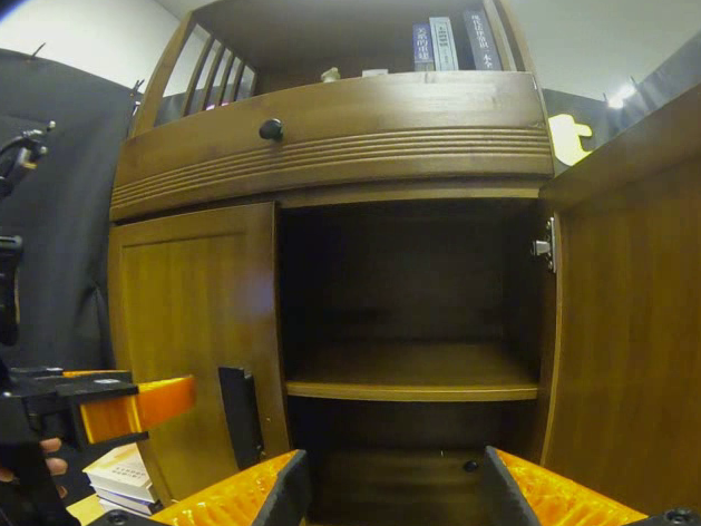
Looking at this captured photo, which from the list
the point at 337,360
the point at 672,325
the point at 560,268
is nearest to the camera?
the point at 672,325

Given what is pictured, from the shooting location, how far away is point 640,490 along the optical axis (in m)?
0.10

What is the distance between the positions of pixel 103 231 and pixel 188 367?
3.058 ft

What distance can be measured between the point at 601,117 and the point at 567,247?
48.14 inches

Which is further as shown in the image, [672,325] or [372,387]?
[372,387]

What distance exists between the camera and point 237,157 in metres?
0.38

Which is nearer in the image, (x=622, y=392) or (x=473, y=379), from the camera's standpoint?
(x=622, y=392)

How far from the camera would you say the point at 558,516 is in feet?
0.21

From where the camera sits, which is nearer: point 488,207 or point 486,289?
point 488,207

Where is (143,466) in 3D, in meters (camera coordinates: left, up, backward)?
(0.442, -0.436, -0.519)

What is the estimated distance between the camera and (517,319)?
1.491 ft

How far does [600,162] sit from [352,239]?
0.54 meters

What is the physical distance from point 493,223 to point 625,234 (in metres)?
0.48

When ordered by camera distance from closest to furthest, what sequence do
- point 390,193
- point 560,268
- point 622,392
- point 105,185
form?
point 622,392
point 560,268
point 390,193
point 105,185

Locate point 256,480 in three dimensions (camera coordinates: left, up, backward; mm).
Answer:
(41, -94, -113)

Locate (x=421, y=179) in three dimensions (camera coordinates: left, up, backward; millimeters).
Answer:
(-66, 91, -327)

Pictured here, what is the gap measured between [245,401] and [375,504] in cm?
32.4

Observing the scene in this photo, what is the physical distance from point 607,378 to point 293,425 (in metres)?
0.33

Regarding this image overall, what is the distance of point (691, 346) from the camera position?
9.7 cm

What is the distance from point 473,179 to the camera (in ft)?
1.04

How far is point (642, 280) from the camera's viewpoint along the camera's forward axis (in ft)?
0.47

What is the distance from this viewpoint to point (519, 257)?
43.7 centimetres

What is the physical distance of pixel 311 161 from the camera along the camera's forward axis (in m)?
0.35
